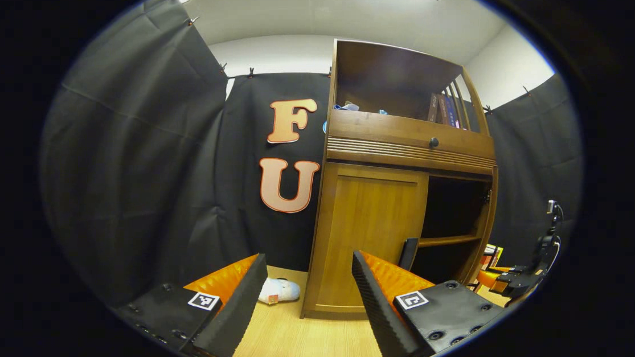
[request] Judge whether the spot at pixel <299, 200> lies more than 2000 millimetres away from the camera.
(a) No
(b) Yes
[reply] a
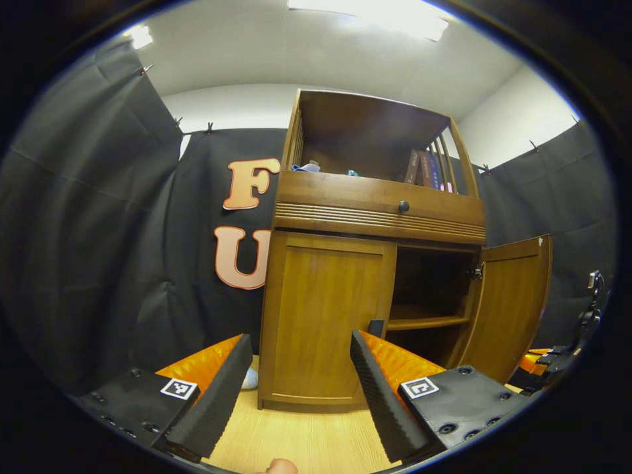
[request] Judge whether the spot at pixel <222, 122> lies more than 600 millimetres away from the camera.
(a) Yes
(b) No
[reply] a
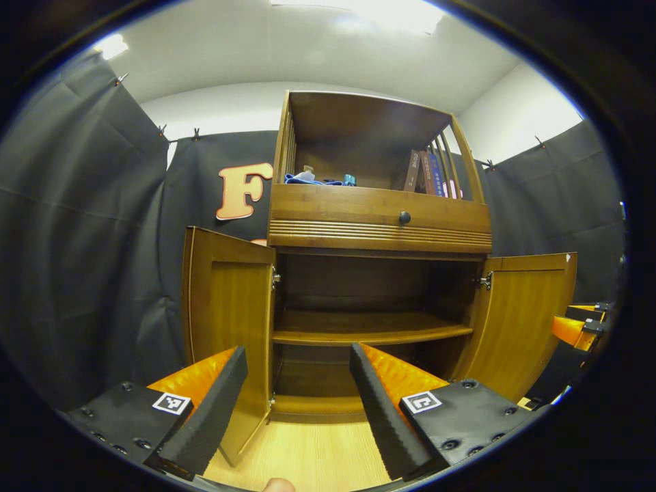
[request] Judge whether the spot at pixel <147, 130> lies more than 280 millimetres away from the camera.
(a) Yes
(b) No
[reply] a
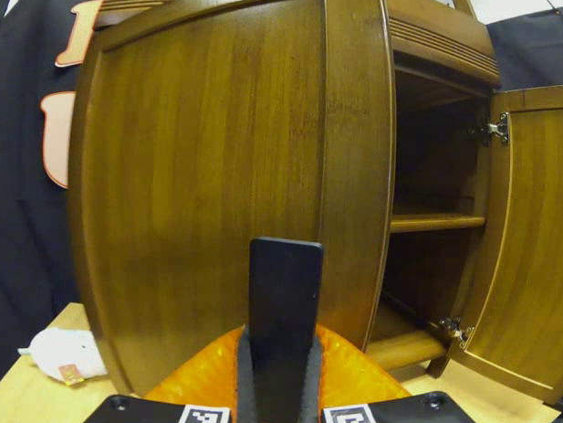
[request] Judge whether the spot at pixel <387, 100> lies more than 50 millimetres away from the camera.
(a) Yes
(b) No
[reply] a
